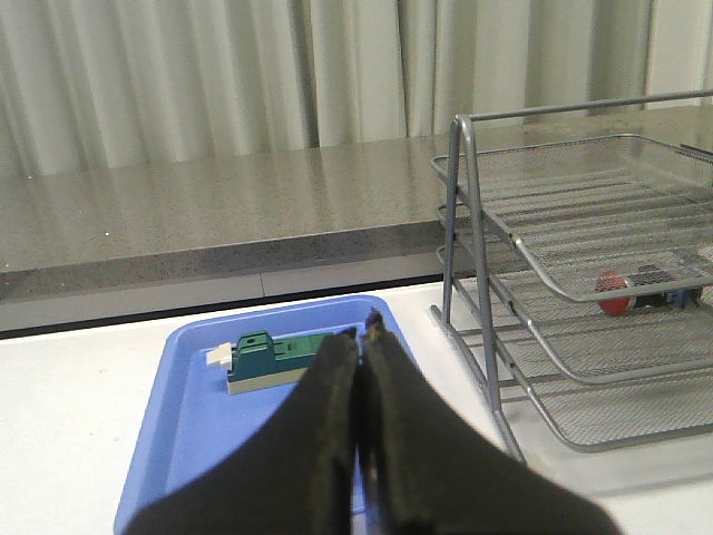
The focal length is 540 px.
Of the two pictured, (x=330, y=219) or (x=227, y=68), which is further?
(x=227, y=68)

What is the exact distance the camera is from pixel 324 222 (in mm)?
775

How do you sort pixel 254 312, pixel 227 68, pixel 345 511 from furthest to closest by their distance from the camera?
pixel 227 68 > pixel 254 312 > pixel 345 511

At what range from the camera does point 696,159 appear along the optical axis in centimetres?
56.8

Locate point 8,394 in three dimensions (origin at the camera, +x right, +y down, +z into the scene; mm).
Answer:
(-386, 167, 608)

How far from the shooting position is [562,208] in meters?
0.571

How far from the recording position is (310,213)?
2.690 feet

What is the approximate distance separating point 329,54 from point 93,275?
0.719 metres

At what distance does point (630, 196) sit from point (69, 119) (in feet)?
3.713

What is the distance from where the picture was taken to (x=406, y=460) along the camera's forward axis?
7.0 centimetres

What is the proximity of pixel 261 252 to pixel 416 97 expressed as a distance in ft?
2.193

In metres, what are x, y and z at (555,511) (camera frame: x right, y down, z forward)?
(0.021, 0.029, 0.059)

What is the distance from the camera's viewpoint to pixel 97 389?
600mm

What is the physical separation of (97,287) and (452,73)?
2.886ft

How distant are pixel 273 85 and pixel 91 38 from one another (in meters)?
0.372

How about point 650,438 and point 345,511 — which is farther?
point 650,438

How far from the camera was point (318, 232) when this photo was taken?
73.9 cm

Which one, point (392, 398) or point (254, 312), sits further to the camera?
point (254, 312)

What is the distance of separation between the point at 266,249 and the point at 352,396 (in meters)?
0.640

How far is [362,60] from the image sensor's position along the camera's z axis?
3.934 feet

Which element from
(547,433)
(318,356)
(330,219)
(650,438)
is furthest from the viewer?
(330,219)

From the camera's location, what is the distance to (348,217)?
2.568ft

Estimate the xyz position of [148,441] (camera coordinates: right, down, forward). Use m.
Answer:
(-0.179, 0.171, 0.473)
